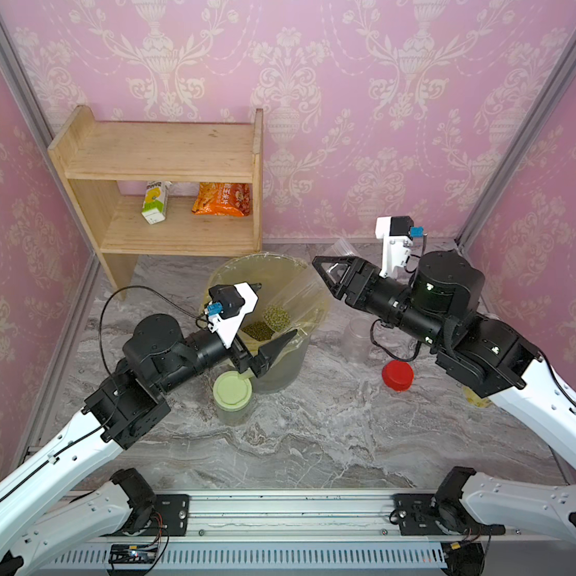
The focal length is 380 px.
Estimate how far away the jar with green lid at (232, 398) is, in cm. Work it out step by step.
Endpoints: (212, 398), (251, 398)
Real size ≈ 7.7 cm
Size in pixels = 251 - 212 = 39 px
Depth = focal length × real size / size in pixels = 380 × 7.7 / 39 = 75.0 cm
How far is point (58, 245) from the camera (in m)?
1.063
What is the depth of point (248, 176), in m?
0.747
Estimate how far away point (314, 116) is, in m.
0.941
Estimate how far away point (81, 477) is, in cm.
46.3
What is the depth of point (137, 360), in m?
0.442
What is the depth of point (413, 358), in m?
0.521
